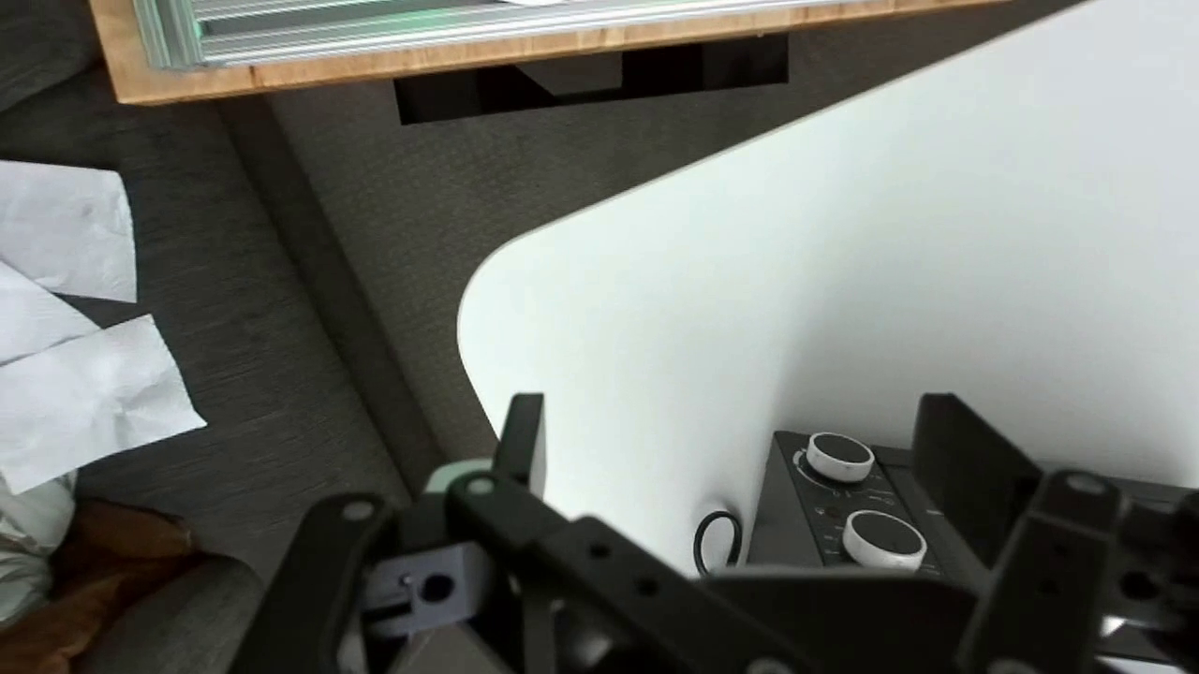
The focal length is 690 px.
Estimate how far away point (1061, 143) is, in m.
0.47
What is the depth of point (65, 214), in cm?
81.6
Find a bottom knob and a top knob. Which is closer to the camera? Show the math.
Bottom knob: at (884, 544), depth ≈ 36.7 cm
Top knob: at (838, 455), depth ≈ 44.6 cm
Comparison: 36.7 < 44.6
Answer: bottom knob
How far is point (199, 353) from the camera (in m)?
0.86
